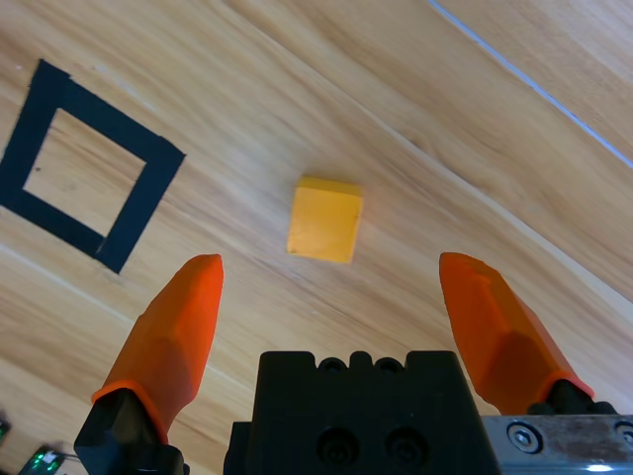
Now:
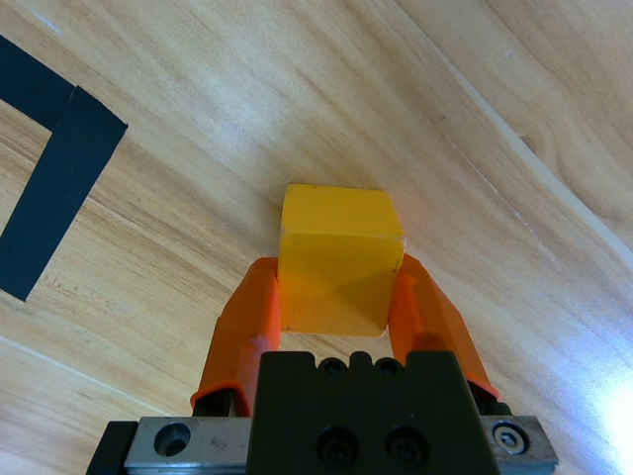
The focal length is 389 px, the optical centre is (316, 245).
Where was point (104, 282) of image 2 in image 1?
[168, 257]
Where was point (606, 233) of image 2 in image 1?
[484, 197]
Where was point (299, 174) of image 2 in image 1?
[282, 175]
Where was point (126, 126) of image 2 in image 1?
[184, 155]
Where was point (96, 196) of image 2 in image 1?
[166, 198]
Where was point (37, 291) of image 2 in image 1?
[126, 267]
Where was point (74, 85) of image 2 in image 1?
[159, 135]
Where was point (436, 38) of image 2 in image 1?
[348, 92]
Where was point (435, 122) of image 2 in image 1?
[357, 136]
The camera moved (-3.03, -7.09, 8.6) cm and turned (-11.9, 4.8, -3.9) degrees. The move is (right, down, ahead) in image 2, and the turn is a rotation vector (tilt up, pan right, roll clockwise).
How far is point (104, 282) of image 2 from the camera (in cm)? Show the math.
Match in image 1: (168, 257)
Lens distortion: small
With the camera's turn undone = (168, 257) rotated by (11.9, -4.8, 3.9) degrees = (128, 162)
Parallax in y = 162 − 282 = -120 px
Pixels from centre = 162 − 245 = -83 px
Depth = (focal length × move down − pixels from centre × move ahead) ÷ parallax = (389 × (-7.09) − (-83) × 8.6) ÷ (-120) = (-2758.01 − (-713.8)) ÷ (-120) = -2044.21 ÷ (-120) = 17.0 cm
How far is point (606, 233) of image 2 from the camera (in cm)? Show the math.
Match in image 1: (484, 197)
Lens distortion: small
With the camera's turn undone = (484, 197) rotated by (11.9, -4.8, 3.9) degrees = (459, 126)
Parallax in x = 459 − 606 = -147 px
Pixels from centre = 459 − 316 = 143 px
Depth = (focal length × move right − pixels from centre × move ahead) ÷ parallax = (389 × (-3.03) − 143 × 8.6) ÷ (-147) = (-1178.67 − 1229.8) ÷ (-147) = -2408.47 ÷ (-147) = 16.4 cm
